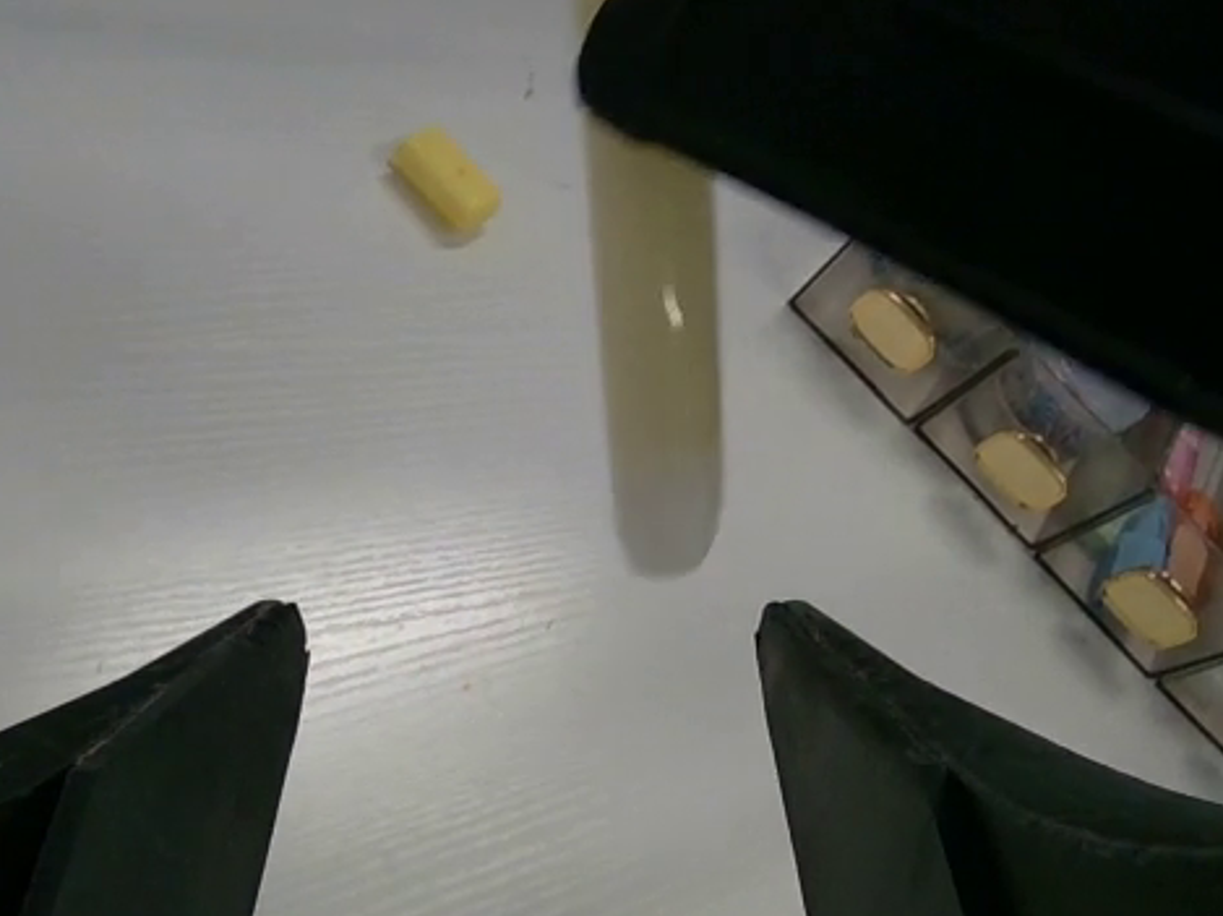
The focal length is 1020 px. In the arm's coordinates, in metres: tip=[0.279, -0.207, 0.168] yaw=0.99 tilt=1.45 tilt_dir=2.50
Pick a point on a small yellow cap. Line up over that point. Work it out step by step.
Small yellow cap: at (442, 181)
Where the gripper would land: (306, 844)
Gap right in the picture: about 0.015 m
Gap up in the picture: about 0.234 m
Picture right, in the arm's axes = (cos(yaw), sin(yaw)) = (cos(0.99), sin(0.99)) = (0.549, 0.836)
Picture up, in the arm's axes = (-sin(yaw), cos(yaw)) = (-0.836, 0.549)
Move = gap right * picture right + gap up * picture up = 0.015 * (0.549, 0.836) + 0.234 * (-0.836, 0.549) = (-0.187, 0.141) m
Target = tip + move = (0.279, -0.207) + (-0.187, 0.141) = (0.092, -0.066) m
Distance to move = sqrt((-0.187)^2 + 0.141^2) = 0.234 m
Already lined up (within 0.02 m)? 0.234 >= 0.02, so no
